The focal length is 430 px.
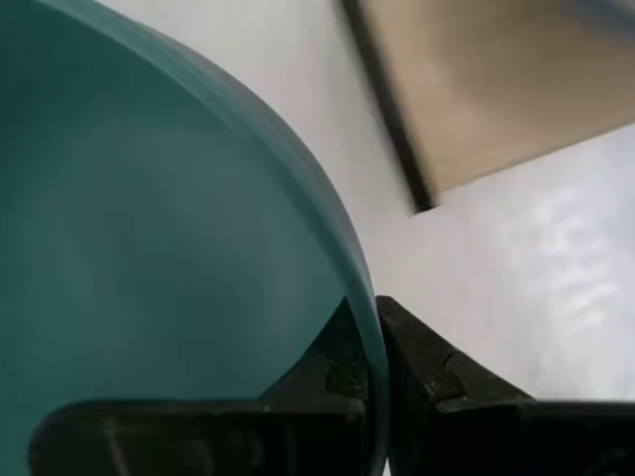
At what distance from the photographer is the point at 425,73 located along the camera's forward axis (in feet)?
0.630

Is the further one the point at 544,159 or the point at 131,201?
the point at 544,159

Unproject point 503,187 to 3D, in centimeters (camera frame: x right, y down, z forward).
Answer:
(14.7, -4.0, 33.2)

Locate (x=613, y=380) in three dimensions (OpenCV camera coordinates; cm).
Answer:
(23.4, 11.3, 32.6)

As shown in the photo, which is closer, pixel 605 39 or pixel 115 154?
pixel 115 154

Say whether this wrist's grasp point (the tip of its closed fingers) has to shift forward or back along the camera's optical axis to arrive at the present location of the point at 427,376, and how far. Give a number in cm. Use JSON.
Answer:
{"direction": "back", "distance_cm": 4.4}

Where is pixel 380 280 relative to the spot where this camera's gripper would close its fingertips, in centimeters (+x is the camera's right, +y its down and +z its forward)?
(4.1, 1.8, 26.2)

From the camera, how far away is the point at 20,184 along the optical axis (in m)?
0.118

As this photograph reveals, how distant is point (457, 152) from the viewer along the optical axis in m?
0.196

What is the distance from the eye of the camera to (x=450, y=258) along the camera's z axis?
351 mm

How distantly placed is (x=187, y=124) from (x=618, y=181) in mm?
329

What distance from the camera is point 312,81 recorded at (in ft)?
1.154

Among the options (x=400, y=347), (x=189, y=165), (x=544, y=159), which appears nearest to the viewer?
(x=400, y=347)

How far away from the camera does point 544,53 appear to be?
0.584 ft

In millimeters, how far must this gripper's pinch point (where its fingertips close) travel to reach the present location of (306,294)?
19

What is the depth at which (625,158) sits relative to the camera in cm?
30.5

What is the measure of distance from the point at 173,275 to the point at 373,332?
7.2cm

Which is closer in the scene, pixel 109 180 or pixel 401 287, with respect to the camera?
pixel 109 180

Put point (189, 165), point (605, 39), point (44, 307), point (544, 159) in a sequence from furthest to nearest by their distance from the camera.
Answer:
point (544, 159) > point (605, 39) > point (44, 307) > point (189, 165)

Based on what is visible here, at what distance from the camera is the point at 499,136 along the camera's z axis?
7.47 inches

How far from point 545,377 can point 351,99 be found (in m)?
0.277

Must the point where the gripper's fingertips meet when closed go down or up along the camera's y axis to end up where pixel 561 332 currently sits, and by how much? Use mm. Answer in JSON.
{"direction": "down", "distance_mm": 56}

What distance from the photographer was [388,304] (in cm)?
9.7

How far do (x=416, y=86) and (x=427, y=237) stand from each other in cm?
17.9

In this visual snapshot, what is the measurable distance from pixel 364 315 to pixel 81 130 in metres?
0.085

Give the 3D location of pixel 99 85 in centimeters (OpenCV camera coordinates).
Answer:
(-5.0, -3.5, 9.9)

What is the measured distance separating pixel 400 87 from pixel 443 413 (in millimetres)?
170
